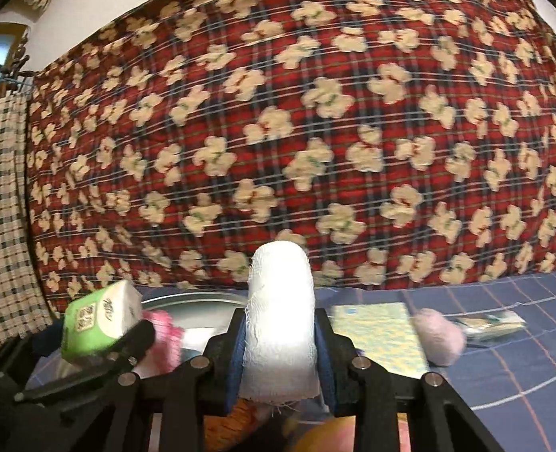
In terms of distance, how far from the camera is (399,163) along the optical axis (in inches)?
14.04

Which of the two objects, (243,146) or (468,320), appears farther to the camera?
(243,146)

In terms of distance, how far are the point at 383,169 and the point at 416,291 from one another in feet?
0.734

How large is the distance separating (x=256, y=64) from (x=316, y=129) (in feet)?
0.539

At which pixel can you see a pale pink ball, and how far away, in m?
(439,336), 0.182 m

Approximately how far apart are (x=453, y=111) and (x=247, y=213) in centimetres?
41.6

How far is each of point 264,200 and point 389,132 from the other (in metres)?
0.234

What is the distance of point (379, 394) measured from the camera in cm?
5.5

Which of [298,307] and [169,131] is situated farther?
[169,131]

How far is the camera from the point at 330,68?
1.095ft

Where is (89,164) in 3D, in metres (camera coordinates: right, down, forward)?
(-0.452, -0.162, 0.454)

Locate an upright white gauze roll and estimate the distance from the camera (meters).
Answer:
(280, 324), 0.099 meters

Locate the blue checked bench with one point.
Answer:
(515, 360)

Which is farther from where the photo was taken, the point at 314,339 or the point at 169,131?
the point at 169,131

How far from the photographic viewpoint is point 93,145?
444mm

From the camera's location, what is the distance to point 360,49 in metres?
0.317

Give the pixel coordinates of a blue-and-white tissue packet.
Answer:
[494, 324]

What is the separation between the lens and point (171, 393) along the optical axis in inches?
2.17

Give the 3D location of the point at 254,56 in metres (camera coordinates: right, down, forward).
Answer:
(-0.041, -0.306, 0.364)

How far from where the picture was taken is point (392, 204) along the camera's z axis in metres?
0.375

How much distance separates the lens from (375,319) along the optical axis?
0.773 feet
